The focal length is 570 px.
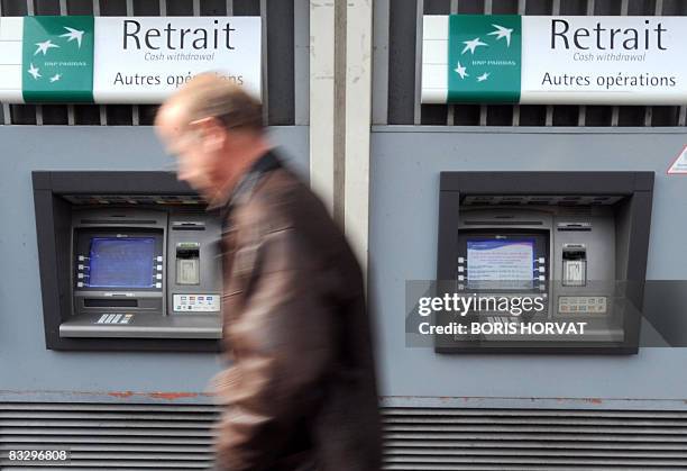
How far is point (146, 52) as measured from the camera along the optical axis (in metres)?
2.63

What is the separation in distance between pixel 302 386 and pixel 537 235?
6.61 feet

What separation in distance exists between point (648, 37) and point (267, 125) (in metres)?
1.80

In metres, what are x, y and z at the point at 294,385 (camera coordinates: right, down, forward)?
(-0.10, 0.31, 1.17)

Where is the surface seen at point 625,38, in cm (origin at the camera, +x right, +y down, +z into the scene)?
(129, -90, 259)

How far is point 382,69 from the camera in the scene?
2.67m

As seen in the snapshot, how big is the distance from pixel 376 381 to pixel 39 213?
6.78 feet

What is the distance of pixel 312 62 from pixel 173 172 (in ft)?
2.71

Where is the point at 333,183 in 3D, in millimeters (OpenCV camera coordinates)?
(-46, -246, 2701)

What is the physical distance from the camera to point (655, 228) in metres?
2.68

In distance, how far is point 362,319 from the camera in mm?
1299

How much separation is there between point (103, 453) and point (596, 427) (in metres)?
2.50

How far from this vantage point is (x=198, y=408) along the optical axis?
9.36 ft

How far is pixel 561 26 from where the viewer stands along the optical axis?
2.59 metres

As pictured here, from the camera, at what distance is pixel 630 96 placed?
2594 mm

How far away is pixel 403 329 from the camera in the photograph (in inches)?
110

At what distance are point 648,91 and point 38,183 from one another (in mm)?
2858

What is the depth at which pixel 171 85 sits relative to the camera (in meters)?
2.63
